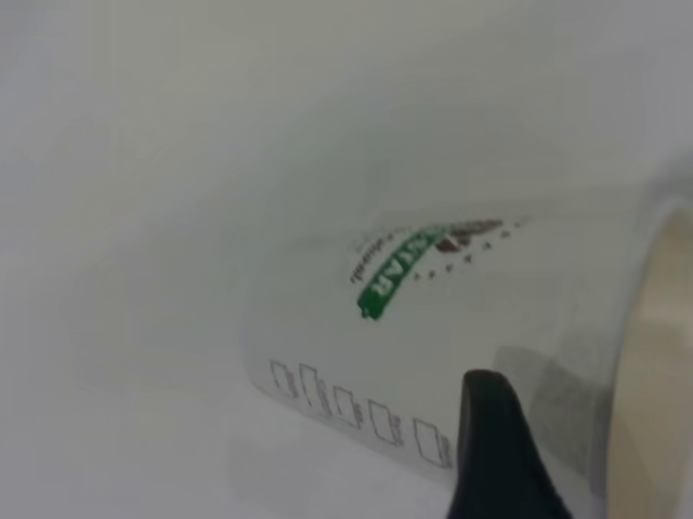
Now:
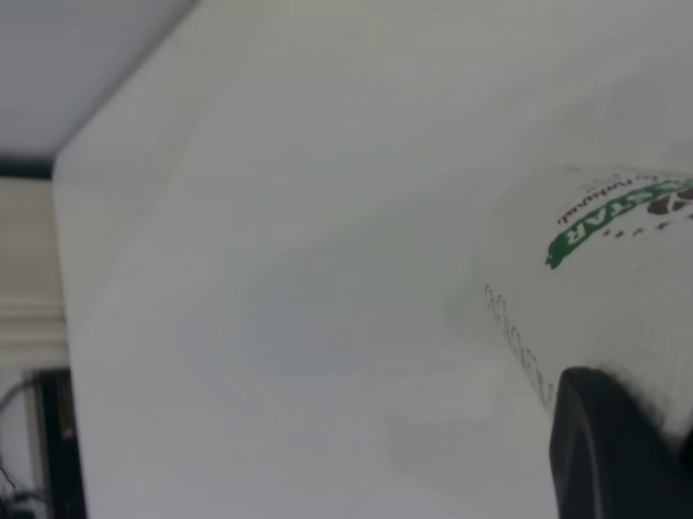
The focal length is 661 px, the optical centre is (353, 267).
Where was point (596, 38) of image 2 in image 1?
[342, 81]
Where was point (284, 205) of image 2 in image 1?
[45, 234]
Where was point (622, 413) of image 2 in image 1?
on the gripper
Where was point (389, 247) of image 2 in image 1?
[160, 277]
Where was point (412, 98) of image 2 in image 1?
[177, 127]
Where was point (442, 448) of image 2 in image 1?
[218, 478]
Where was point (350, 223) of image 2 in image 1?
[118, 253]
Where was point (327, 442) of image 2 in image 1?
[100, 486]
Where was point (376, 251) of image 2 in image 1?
[146, 281]
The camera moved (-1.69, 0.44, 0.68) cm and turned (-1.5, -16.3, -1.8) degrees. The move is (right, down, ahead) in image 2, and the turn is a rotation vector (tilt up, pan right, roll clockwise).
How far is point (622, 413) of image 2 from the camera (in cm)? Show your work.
In image 1: it moves with the camera, so can't triangulate
Depth ~ 10.6 cm
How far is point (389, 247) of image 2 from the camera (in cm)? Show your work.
In image 1: (160, 277)
Lens distortion: small
Corrected for the turn = (160, 277) rotated by (1.5, 16.3, 1.8) degrees = (353, 257)
Disparity in x = 353 - 389 = -36 px
Pixels from centre = 353 - 353 = 0 px
Depth = (focal length * move right - pixels from centre * move ahead) / disparity = (661 * (-1.69) - 0 * 0.68) / (-36) = (-1117.09 - 0) / (-36) = -1117.09 / (-36) = 31.0 cm
